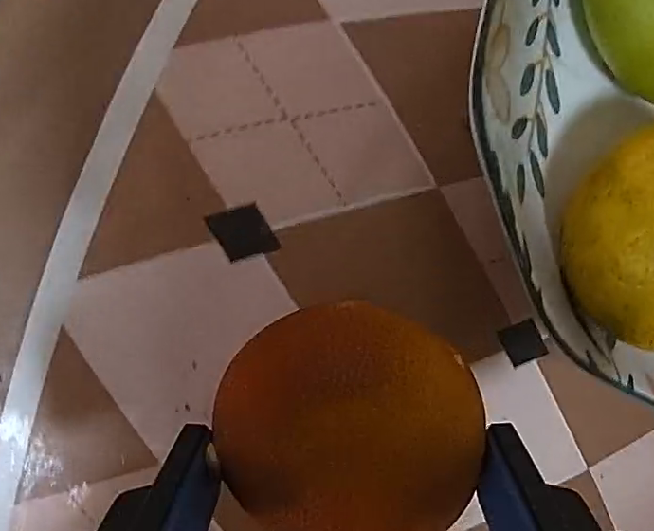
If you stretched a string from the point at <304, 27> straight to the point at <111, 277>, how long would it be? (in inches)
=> 3.1 inches
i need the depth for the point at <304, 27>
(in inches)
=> 5.5 inches
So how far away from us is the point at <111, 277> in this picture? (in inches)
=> 5.1 inches
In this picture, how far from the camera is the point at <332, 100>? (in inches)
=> 5.6 inches
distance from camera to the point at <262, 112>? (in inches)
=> 5.4 inches
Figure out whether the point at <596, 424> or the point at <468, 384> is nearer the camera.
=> the point at <468, 384>
